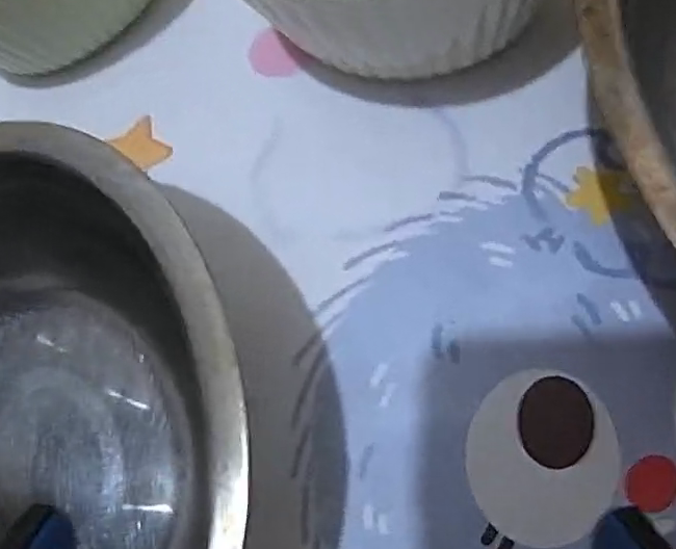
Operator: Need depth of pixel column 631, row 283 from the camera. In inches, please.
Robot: 6.1 inches
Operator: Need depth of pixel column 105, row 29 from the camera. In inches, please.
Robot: 8.3 inches
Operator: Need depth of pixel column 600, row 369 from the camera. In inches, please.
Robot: 5.9 inches
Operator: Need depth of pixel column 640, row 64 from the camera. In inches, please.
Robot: 5.1 inches
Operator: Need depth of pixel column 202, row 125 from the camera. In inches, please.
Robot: 7.9 inches
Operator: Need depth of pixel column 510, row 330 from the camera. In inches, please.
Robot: 6.3 inches
